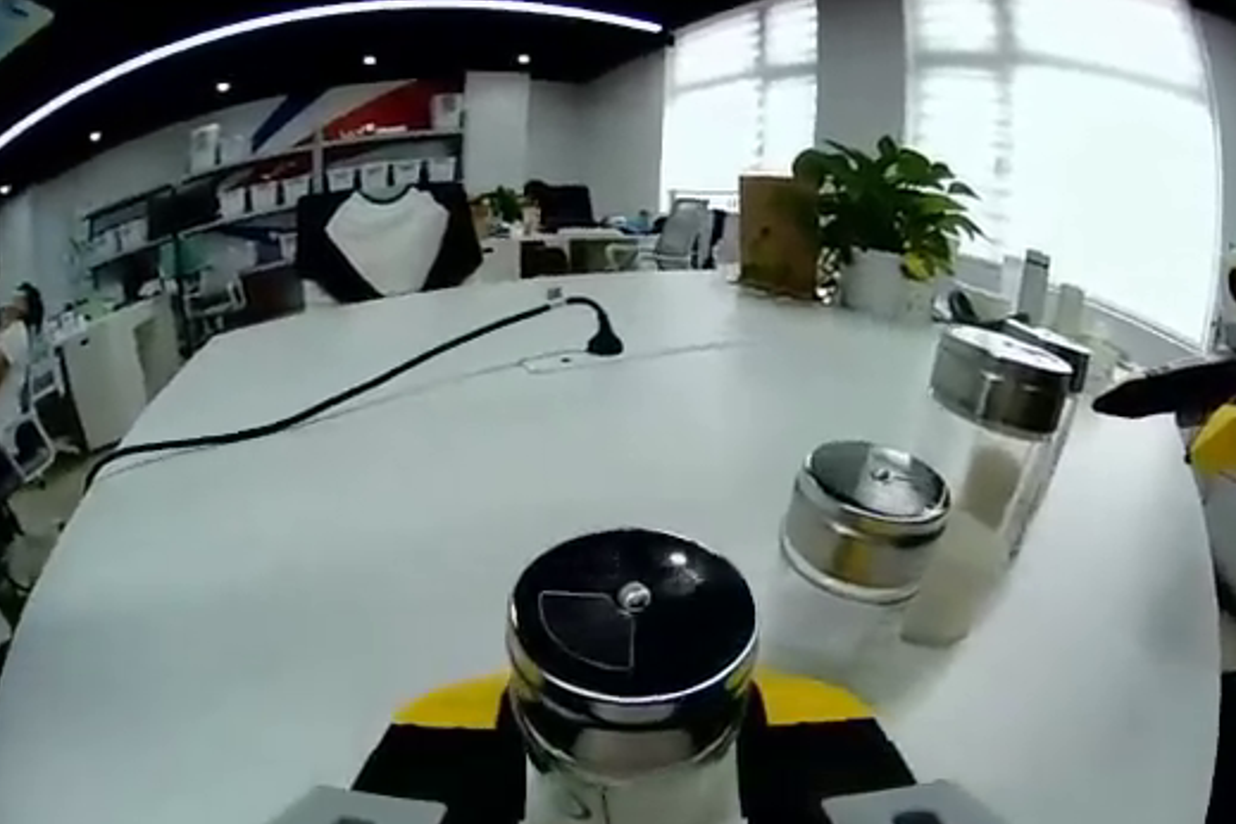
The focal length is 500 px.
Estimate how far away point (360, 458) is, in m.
0.294
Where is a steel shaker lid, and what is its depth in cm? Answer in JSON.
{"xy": [632, 613], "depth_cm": 8.0}
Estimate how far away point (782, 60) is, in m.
2.428
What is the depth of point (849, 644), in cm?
11.9
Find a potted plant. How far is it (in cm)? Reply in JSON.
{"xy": [891, 208], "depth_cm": 75.0}
